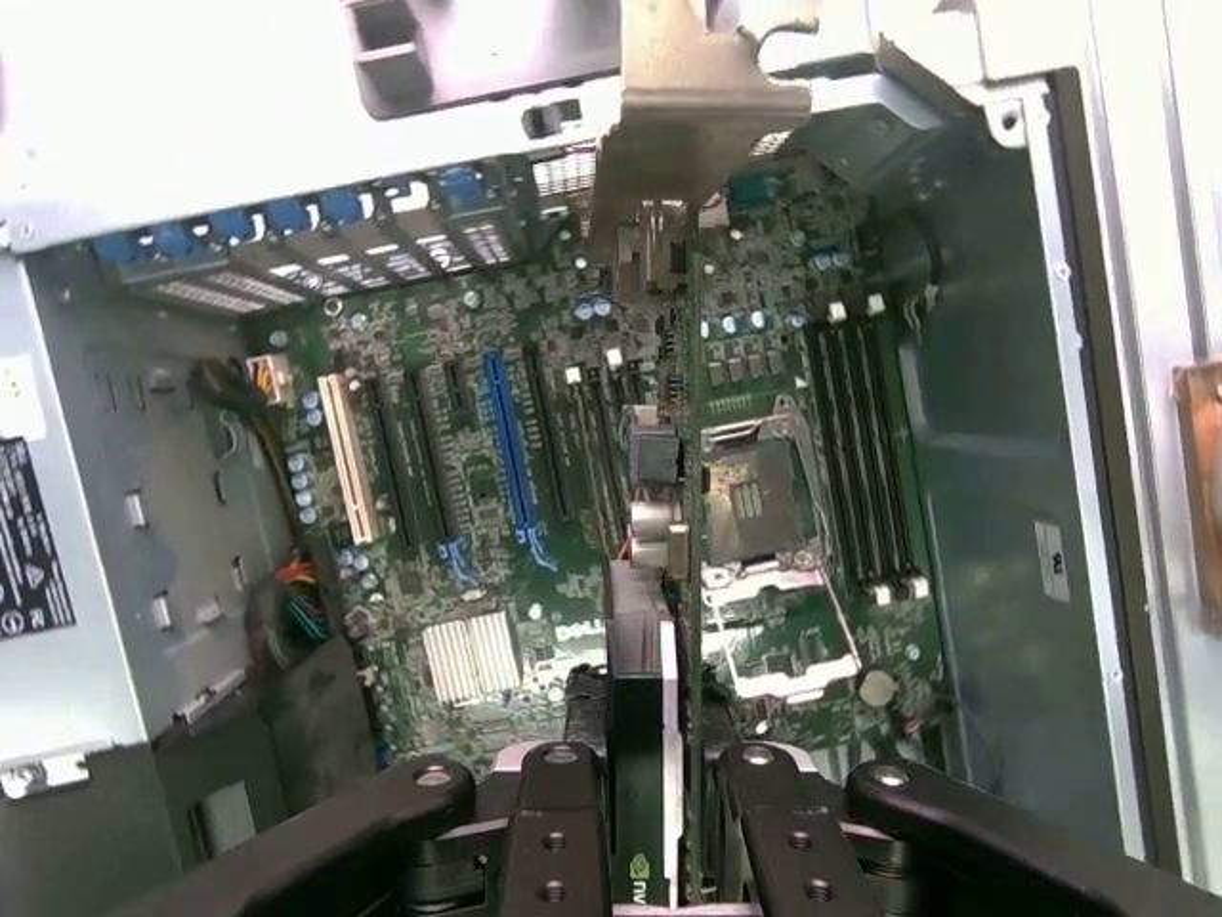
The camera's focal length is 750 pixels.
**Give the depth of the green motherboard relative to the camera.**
38.9 centimeters

